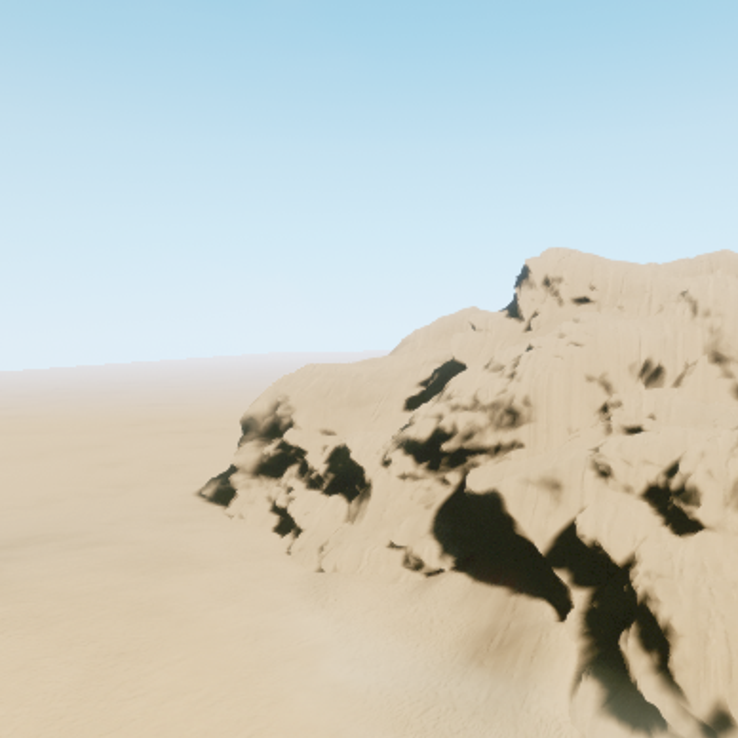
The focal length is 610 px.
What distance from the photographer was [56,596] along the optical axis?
118 ft

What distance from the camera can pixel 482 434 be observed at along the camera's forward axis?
4680 cm

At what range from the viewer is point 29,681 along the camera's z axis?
26.3m

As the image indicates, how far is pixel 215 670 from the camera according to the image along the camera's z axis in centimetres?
2919

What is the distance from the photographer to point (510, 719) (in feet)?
82.1

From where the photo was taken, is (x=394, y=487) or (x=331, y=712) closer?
(x=331, y=712)

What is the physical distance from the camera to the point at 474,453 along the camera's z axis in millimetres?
47573

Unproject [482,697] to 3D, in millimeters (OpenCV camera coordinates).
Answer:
(5400, 15586, 27230)

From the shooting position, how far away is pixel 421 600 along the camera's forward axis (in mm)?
38818

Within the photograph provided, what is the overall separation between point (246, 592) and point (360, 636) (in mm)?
9121

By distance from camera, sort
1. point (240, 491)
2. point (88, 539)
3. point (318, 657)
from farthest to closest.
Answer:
point (240, 491) > point (88, 539) > point (318, 657)

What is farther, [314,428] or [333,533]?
[314,428]

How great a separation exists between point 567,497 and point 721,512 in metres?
9.99

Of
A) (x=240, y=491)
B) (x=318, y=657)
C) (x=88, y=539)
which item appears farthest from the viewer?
(x=240, y=491)

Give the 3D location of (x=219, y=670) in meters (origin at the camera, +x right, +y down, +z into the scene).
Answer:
(-6.88, 14.41, 29.26)

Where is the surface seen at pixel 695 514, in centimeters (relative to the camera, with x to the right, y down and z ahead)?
(1686, 755, 2877)

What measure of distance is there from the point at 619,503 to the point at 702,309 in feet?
78.6

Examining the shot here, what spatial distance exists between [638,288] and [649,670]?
1595 inches

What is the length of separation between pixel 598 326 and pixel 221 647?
35.1 meters

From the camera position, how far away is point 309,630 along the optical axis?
115ft

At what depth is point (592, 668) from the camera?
26.1 metres

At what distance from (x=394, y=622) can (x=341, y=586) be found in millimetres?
6633

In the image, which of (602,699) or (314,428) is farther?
(314,428)
